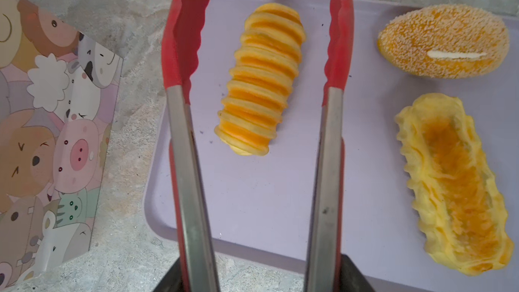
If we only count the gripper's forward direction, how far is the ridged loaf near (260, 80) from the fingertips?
17 centimetres
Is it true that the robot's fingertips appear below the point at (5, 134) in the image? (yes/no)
yes
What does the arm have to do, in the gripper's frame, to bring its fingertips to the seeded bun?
16 centimetres right; 4 centimetres up; 16 centimetres forward
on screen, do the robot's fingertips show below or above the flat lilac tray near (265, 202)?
below
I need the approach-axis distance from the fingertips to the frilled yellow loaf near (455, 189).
10 centimetres
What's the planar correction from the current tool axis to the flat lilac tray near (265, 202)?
1 centimetre right; 10 centimetres down
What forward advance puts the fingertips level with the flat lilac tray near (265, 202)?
14 centimetres
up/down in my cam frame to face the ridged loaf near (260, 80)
up
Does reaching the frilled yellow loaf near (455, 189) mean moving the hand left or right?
right
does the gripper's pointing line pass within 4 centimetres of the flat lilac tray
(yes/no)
no
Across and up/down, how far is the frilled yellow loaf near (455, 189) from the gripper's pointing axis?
16 centimetres right; 5 centimetres down
